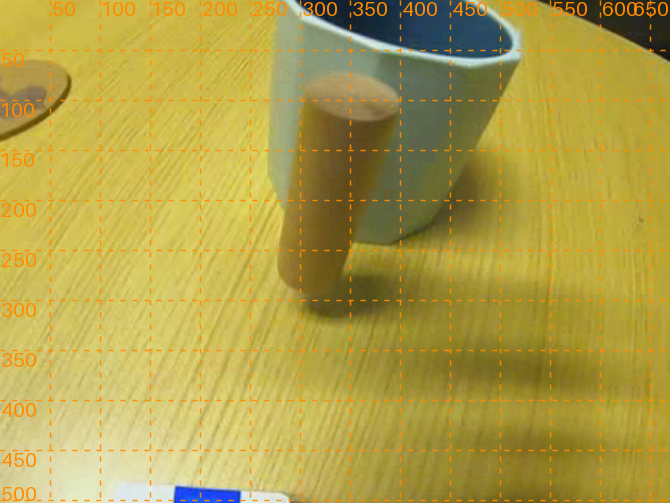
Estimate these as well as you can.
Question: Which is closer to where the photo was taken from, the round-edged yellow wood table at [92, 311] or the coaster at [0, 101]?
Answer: The round-edged yellow wood table.

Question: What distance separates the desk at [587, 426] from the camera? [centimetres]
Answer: 18.0 cm.

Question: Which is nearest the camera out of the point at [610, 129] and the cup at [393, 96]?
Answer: The cup at [393, 96].

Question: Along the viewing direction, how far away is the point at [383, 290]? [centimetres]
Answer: 20.0 cm.

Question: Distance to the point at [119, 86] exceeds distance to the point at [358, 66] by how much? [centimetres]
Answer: 11.6 cm.

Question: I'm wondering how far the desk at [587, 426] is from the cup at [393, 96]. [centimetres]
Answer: 15.3 cm.

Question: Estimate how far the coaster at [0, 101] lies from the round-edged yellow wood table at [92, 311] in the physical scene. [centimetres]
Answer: 17.1 cm.

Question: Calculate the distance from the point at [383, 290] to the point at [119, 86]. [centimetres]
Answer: 18.8 cm.

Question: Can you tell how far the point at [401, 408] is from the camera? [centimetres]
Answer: 17.1 cm.

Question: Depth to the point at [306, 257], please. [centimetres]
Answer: 15.6 cm.

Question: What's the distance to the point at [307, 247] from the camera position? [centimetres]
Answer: 15.2 cm.

